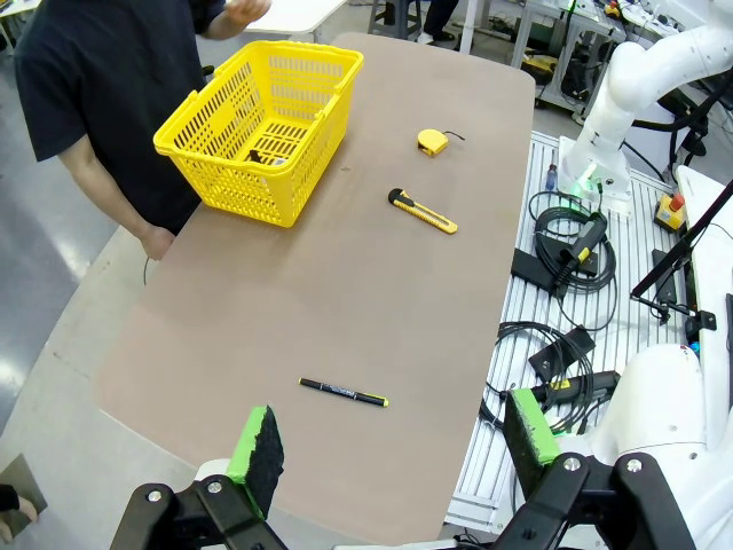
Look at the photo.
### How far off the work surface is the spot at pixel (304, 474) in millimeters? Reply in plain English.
Its height is 0 millimeters.

